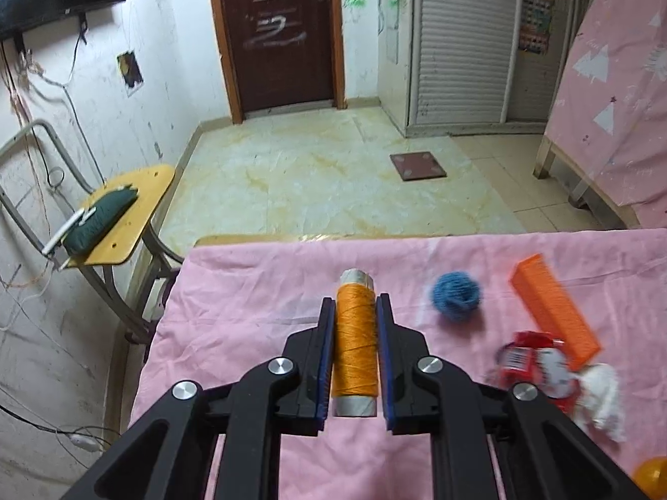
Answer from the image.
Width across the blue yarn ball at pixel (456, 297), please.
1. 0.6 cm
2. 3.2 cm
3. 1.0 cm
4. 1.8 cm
2
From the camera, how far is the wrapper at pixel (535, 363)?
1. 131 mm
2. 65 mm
1
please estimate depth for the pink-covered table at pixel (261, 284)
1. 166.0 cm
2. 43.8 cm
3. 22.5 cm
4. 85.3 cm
3
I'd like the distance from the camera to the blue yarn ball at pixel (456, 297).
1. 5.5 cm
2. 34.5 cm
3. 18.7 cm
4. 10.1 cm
3
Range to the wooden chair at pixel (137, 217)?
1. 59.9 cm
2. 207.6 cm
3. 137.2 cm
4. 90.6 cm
1
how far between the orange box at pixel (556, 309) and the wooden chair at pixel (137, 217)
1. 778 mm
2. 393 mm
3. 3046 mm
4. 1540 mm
1
